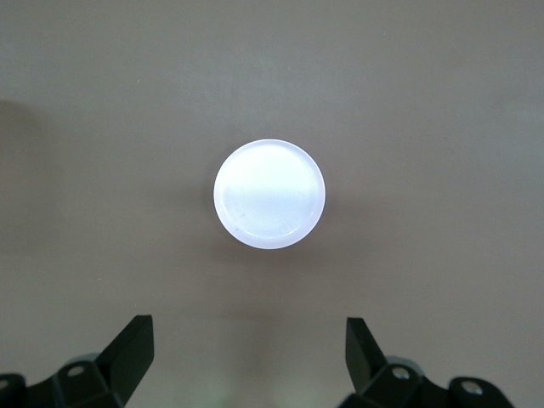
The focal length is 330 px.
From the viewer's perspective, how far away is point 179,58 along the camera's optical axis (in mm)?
522

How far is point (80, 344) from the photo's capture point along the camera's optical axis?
0.603 m

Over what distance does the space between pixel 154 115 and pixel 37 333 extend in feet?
1.494

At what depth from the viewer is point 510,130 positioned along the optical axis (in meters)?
0.553

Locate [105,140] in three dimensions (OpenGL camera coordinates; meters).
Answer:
(-0.279, 0.107, -0.542)

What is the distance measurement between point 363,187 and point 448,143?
161 millimetres

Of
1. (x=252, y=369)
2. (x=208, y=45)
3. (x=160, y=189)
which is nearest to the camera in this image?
(x=208, y=45)

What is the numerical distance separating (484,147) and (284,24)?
0.392 metres

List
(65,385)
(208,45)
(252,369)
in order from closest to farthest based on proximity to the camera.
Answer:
1. (65,385)
2. (208,45)
3. (252,369)

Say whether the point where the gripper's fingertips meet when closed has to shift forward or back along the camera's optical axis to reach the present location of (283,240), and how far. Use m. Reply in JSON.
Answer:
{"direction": "forward", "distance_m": 0.401}

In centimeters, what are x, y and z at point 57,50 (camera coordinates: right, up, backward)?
(-34.4, 24.6, -51.7)

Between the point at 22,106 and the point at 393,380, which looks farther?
the point at 22,106

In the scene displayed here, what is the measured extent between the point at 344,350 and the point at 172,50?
0.603 m

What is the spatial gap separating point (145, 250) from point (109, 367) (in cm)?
49.3

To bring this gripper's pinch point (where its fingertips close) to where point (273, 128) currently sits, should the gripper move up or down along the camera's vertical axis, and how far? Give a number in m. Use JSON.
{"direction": "up", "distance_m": 0.187}

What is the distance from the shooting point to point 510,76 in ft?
1.763

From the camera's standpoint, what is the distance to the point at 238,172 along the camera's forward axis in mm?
552

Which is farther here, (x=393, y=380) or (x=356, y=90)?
(x=356, y=90)

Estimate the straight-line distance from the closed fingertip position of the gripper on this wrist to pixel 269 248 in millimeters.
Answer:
397

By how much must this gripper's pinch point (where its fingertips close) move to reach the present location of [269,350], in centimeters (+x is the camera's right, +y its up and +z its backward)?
(0.3, -21.1, -44.8)

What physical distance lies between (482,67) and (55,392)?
25.98 inches

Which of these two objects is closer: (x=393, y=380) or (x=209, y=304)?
(x=393, y=380)

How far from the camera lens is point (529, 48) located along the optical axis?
53.1 cm

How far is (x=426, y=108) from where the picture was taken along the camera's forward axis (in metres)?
0.544

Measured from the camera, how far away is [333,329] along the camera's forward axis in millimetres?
607

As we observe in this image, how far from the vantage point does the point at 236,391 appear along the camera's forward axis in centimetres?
62.6

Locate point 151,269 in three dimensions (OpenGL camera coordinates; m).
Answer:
(-0.217, -0.114, -0.582)
